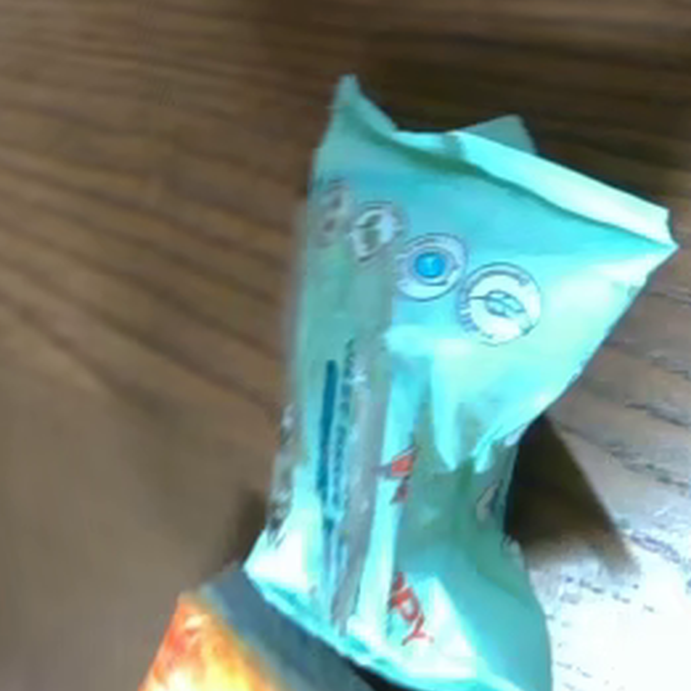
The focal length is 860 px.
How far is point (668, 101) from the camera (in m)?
0.166
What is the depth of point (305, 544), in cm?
18.3
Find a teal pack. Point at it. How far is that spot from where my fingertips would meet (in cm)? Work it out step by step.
Where the fingertips would meet: at (297, 555), depth ≈ 9.5 cm
Teal pack: at (480, 258), depth ≈ 15.2 cm
Ahead = object depth - fingertip depth = 15.2 - 9.5 = 5.7 cm
Right of the fingertips ≈ 3.2 cm
Down from the fingertips ≈ -3.2 cm
Distance = √(ahead² + right² + down²) = √(5.7² + 3.2² + (-3.2)²) = 7.3 cm
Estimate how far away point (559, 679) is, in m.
0.191
